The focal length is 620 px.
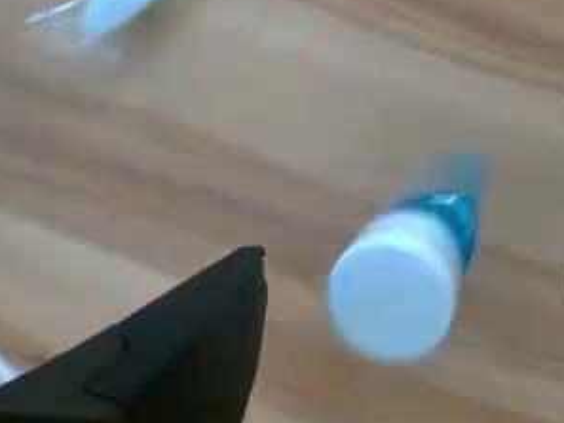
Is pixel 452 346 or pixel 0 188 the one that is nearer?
pixel 452 346

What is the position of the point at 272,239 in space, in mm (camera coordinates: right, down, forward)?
(-2, 9, 211)

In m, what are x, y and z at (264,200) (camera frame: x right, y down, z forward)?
(-0.005, -0.004, 0.208)

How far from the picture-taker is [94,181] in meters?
0.228

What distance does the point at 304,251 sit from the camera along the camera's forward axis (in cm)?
20.8

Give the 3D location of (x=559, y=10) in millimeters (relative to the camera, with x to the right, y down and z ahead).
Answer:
(80, -58, 164)

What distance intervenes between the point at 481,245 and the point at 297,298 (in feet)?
0.211

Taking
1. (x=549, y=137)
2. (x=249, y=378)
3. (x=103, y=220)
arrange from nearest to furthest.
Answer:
(x=249, y=378)
(x=549, y=137)
(x=103, y=220)

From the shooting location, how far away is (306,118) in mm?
197

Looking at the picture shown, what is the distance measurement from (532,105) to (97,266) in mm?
161

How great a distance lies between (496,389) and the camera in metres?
0.196

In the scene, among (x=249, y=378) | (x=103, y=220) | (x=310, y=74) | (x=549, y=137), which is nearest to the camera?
(x=249, y=378)

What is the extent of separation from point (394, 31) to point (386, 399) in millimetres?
121

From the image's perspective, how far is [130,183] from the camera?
0.224m

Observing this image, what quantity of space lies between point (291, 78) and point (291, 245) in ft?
0.181

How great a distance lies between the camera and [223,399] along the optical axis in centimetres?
8.8

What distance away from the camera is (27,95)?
0.229 meters

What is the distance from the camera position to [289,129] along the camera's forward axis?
200 mm

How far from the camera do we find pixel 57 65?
222 millimetres

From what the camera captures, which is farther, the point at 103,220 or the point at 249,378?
the point at 103,220

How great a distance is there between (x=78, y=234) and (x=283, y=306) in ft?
0.262

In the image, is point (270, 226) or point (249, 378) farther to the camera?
point (270, 226)

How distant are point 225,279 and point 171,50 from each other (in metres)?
0.134
